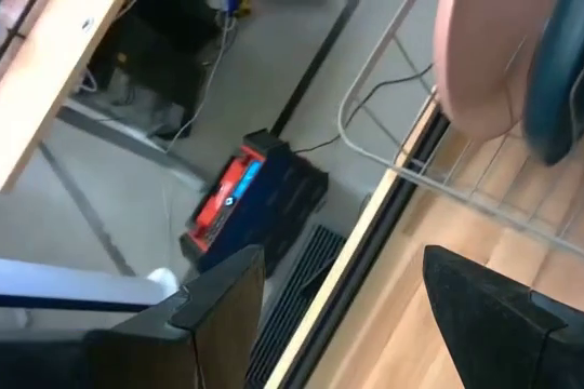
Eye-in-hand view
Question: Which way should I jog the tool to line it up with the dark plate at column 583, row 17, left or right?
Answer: right

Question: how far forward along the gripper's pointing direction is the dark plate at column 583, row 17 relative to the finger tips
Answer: 13 cm

